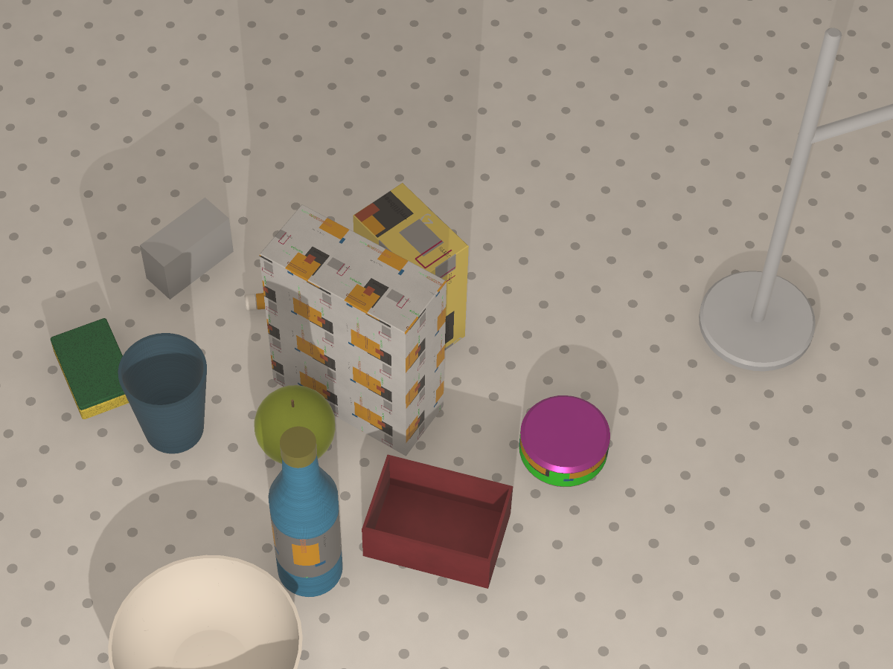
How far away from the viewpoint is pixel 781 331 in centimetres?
193.9

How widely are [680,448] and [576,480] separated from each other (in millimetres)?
112

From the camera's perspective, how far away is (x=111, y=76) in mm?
2124

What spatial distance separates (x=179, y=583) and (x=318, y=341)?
0.25 m

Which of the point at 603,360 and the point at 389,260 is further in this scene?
the point at 603,360

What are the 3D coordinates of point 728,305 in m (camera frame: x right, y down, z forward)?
(0.280, -0.029, 1.955)

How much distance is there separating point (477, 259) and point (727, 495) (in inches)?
14.07

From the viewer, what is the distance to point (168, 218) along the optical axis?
202.1 cm

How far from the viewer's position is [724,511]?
6.051ft

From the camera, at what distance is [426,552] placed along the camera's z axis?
1.77m

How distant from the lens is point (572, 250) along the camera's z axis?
2007 millimetres

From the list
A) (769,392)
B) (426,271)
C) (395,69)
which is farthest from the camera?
(395,69)

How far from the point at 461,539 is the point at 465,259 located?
261 millimetres

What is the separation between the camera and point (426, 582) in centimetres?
180.0

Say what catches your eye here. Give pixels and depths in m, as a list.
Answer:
- sponge (91, 367): 1.893 m
- bottle (305, 518): 1.669 m

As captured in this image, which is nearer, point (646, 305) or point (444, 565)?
point (444, 565)

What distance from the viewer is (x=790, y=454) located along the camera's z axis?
1.88 metres

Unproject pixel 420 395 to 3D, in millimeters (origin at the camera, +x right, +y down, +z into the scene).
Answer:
(-24, 56, 1818)
